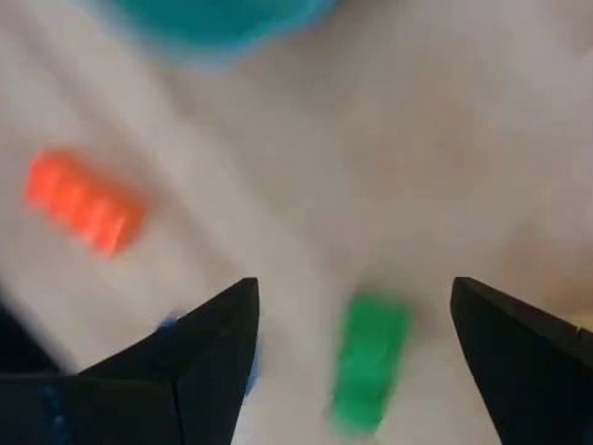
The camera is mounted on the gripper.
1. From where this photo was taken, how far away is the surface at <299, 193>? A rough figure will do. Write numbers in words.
Eight inches.
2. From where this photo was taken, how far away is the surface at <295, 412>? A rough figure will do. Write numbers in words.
Ten inches.
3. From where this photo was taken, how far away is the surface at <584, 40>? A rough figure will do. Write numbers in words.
Six inches.
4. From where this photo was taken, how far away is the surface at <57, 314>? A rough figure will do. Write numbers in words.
Twelve inches.
